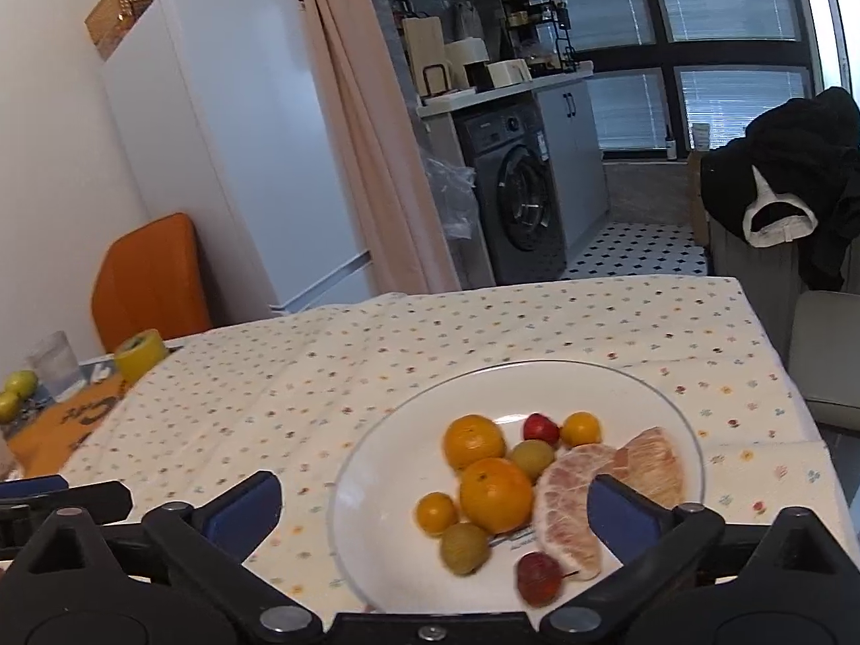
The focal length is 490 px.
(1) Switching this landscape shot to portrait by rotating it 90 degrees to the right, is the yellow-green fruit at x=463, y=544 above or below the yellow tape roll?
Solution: below
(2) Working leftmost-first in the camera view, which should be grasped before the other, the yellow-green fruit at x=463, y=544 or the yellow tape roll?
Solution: the yellow tape roll
